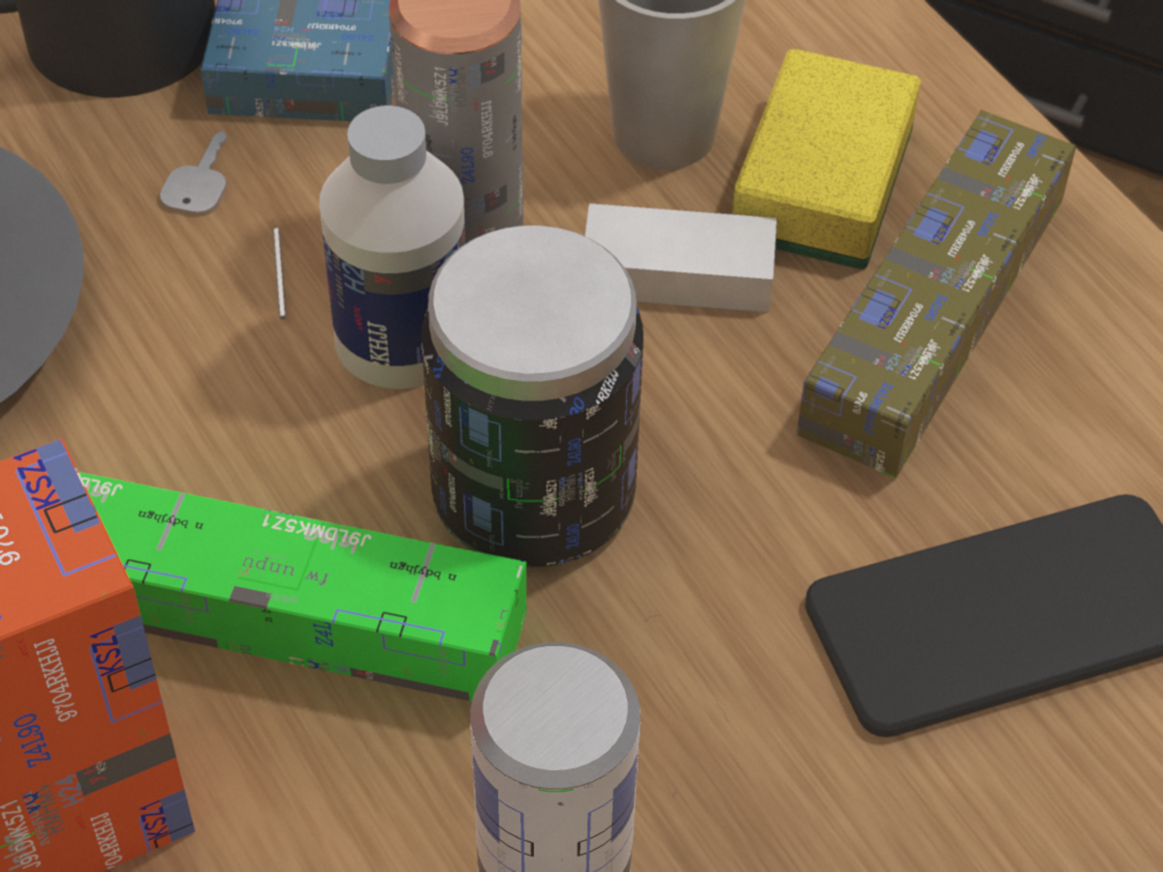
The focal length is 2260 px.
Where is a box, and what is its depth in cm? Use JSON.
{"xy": [934, 294], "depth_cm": 94.2}
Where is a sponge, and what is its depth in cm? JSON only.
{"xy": [828, 155], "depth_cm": 99.7}
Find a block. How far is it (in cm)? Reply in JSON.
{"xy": [690, 255], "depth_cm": 97.5}
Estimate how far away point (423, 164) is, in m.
0.883
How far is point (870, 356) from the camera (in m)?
0.921
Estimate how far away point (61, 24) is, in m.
1.030
